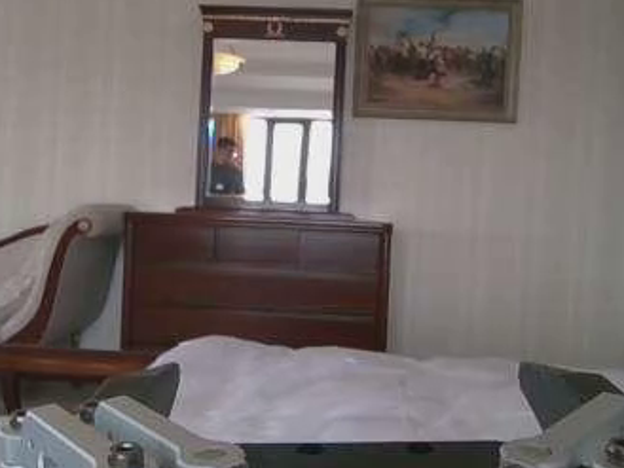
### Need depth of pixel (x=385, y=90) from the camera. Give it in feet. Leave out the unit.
11.9

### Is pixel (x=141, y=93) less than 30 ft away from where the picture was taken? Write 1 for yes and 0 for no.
1

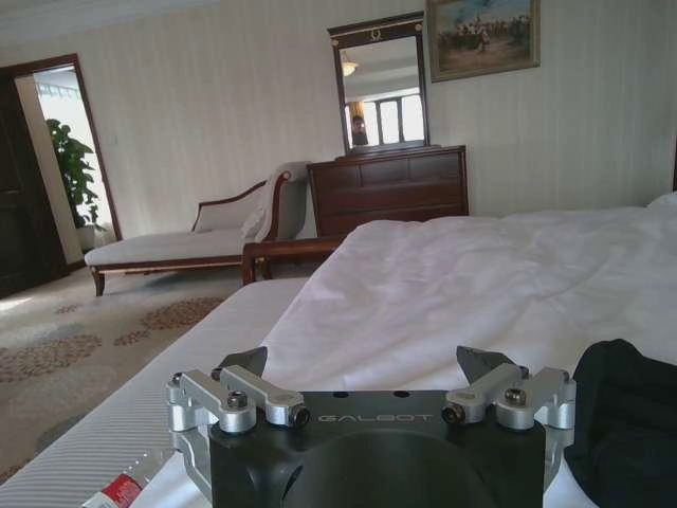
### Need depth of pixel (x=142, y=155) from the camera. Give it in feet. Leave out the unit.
12.6

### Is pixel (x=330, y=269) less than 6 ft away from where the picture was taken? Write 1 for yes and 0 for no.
1

